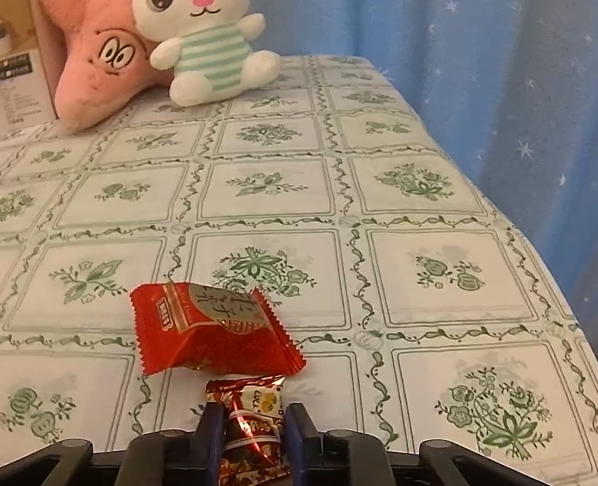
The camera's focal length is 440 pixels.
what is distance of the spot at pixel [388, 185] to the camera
0.300 m

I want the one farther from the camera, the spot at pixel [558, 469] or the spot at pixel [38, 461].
The spot at pixel [558, 469]

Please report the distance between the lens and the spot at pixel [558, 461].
0.146 m

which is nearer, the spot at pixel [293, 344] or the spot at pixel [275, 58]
The spot at pixel [293, 344]

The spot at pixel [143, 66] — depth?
0.439 m

